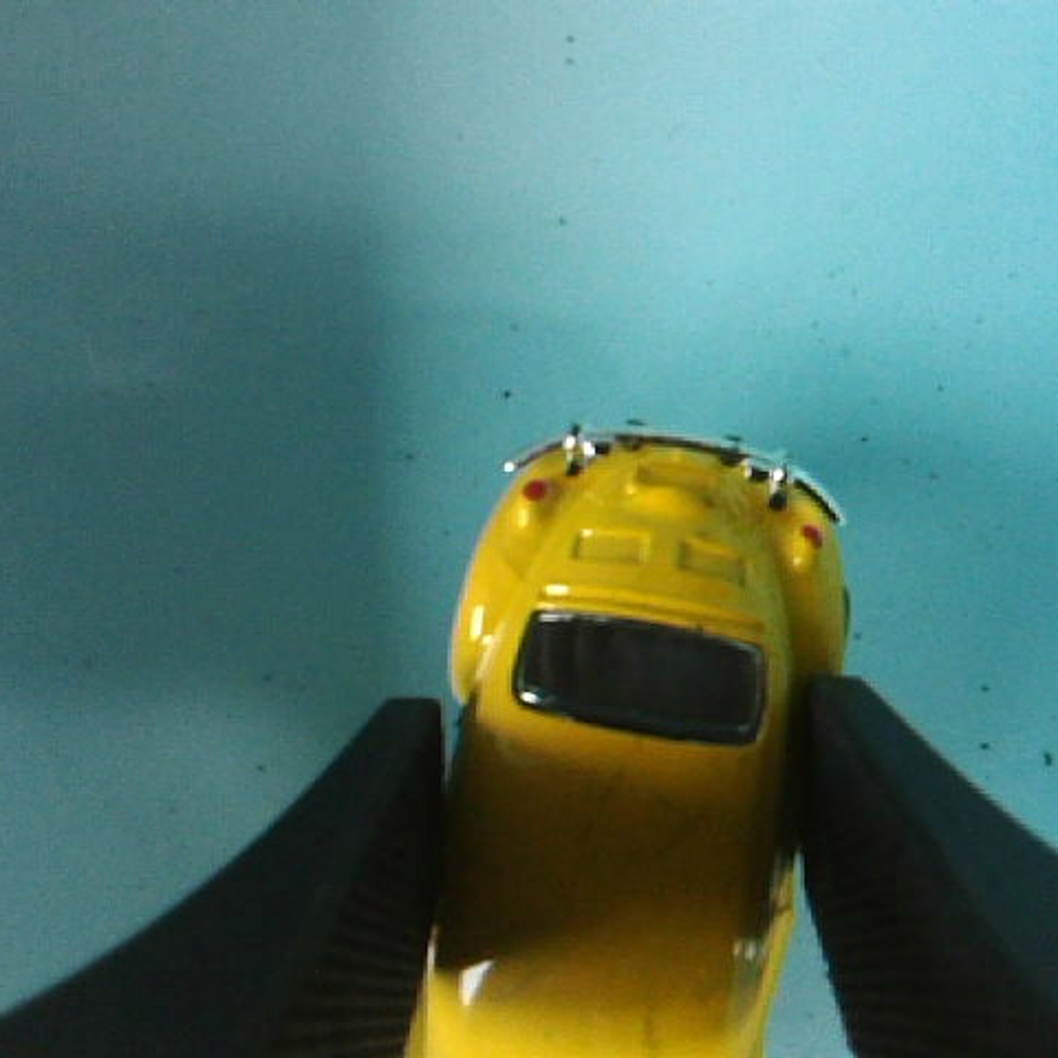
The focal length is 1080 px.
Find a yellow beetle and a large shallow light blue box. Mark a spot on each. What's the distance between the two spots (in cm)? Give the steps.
Yellow beetle: at (653, 607), depth ≈ 10.7 cm
Large shallow light blue box: at (1010, 263), depth ≈ 16.9 cm
Difference across the image ≈ 7.3 cm
Depth difference = 16.9 - 10.7 = 6.2 cm
Straight-line distance = sqrt(difference across the image^2 + depth difference^2) = sqrt(7.3^2 + 6.2^2) = 9.6 cm
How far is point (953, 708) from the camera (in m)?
0.168
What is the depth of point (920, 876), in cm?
8.4
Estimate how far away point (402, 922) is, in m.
0.094
